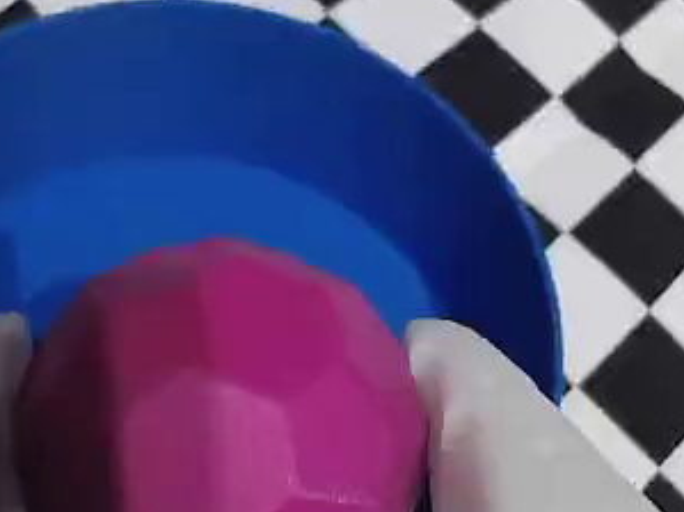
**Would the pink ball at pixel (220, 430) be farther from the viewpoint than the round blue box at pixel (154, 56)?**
no

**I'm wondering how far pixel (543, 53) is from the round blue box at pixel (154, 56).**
roughly 0.081 m

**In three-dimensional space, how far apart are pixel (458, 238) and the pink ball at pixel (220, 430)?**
roughly 0.097 m

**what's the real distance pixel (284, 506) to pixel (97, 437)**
roughly 0.016 m

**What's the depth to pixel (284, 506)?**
roughly 0.096 m

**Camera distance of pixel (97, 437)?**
roughly 0.100 m

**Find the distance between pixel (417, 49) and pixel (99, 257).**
roughly 0.071 m

